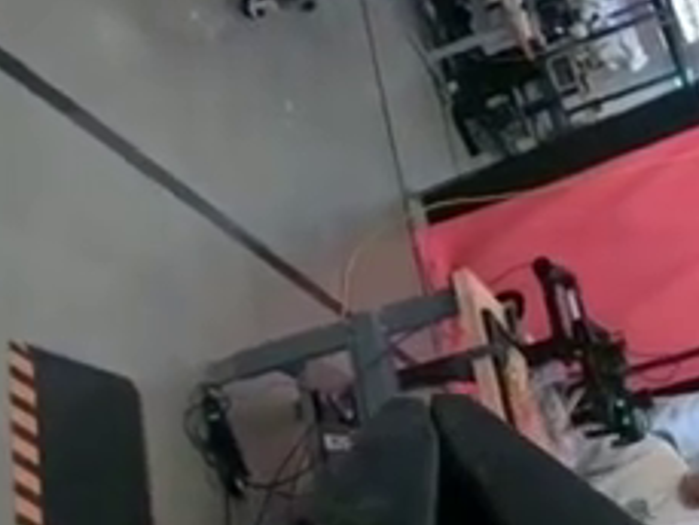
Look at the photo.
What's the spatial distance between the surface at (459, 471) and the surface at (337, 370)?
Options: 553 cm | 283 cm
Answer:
283 cm
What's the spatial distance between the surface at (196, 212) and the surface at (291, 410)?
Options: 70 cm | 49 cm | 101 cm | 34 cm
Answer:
70 cm
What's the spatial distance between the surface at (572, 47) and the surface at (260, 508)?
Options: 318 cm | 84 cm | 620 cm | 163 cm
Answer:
318 cm
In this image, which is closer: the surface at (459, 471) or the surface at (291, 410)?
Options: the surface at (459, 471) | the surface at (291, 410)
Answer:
the surface at (459, 471)
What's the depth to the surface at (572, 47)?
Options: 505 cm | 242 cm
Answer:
505 cm
